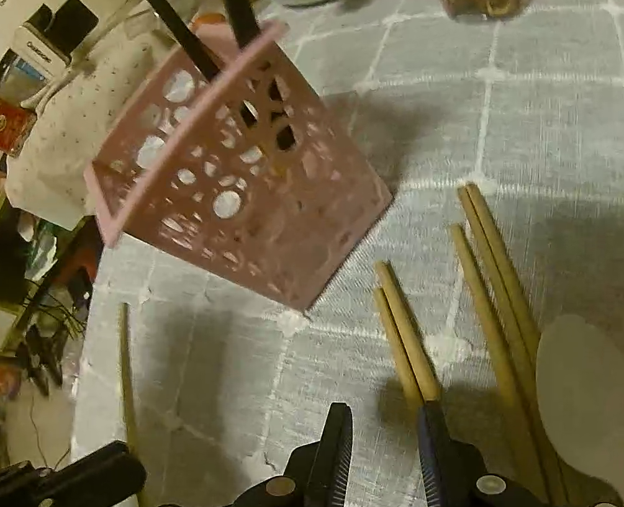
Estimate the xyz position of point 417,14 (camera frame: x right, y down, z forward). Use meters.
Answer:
(0.060, -0.165, 0.216)

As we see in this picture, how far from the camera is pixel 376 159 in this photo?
0.182 meters

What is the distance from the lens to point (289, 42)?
28.0 cm

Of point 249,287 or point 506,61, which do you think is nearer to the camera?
point 249,287

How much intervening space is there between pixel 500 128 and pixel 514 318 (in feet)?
0.292

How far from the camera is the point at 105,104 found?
19.28 inches

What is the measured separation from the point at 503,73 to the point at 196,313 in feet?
0.690

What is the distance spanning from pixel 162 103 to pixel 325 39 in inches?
6.27

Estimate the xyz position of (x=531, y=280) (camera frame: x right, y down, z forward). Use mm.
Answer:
(78, 8, 121)

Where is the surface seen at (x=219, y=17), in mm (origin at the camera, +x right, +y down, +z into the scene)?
(-113, -260, 355)

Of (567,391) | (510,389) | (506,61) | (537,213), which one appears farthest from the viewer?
(506,61)

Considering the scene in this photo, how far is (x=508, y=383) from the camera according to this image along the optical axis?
0.358 feet

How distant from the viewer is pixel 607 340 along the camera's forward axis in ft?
0.294

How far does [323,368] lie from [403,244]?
0.062 meters

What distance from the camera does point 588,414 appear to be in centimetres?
8.3

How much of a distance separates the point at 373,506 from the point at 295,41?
31.1 cm

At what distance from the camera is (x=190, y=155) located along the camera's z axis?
100 millimetres

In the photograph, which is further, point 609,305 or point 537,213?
point 537,213

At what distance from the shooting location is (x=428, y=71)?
0.188m

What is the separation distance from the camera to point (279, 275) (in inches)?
5.87

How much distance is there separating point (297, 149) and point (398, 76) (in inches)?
4.39

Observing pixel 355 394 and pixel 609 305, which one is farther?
pixel 355 394

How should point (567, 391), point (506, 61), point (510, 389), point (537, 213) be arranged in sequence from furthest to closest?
point (506, 61) → point (537, 213) → point (510, 389) → point (567, 391)
